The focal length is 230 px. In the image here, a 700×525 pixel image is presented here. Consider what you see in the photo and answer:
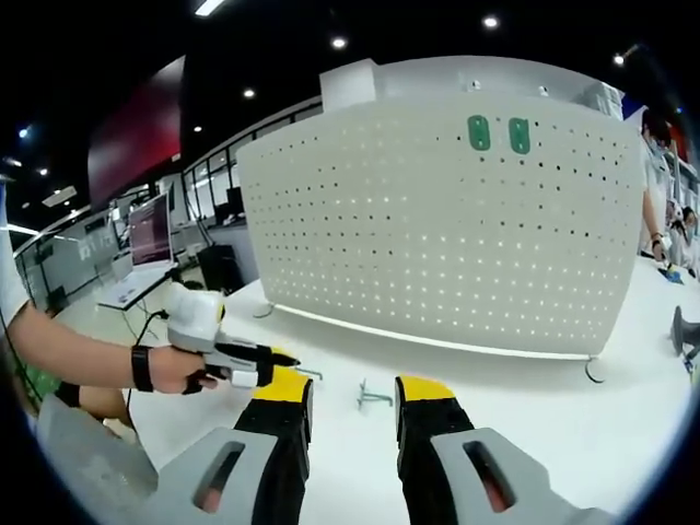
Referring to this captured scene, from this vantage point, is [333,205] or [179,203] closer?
[333,205]

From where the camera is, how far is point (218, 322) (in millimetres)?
238

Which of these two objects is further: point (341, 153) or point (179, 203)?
point (179, 203)

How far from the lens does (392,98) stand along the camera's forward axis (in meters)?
0.236

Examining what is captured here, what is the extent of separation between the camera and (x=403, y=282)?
0.339 meters

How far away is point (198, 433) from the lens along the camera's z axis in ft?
0.666

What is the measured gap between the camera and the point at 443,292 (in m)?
0.313

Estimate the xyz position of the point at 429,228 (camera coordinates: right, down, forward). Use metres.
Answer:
(0.099, -0.055, 0.288)

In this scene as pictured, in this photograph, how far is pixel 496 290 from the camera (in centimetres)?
27.2

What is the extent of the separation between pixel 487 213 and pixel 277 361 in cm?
34.5

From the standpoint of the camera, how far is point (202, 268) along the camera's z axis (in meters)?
2.363

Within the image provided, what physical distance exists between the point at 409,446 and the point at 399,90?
302.9 cm

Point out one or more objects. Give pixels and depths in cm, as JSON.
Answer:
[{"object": "small grey metal hook", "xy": [374, 395], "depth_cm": 27.4}]

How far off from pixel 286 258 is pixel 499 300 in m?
0.380

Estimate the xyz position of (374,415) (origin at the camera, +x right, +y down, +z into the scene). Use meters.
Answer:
(0.026, 0.181, 0.247)

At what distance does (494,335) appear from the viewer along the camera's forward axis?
0.295m

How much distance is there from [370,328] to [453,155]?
31.9 cm
